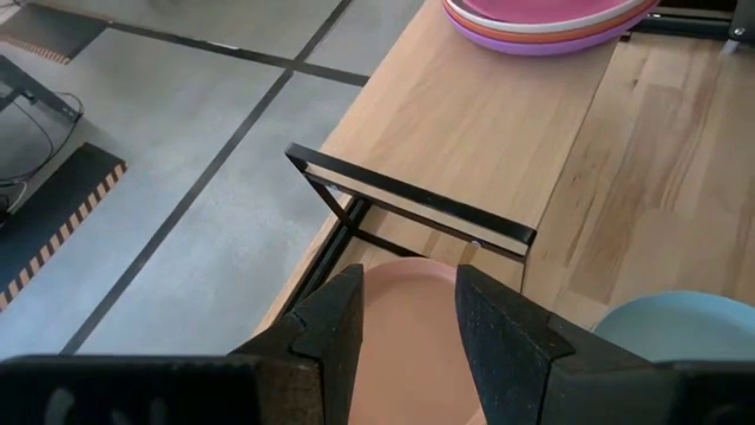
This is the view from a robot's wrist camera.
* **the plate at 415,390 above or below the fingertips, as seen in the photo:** below
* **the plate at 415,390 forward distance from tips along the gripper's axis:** 19.1 centimetres
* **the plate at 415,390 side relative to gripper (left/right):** right
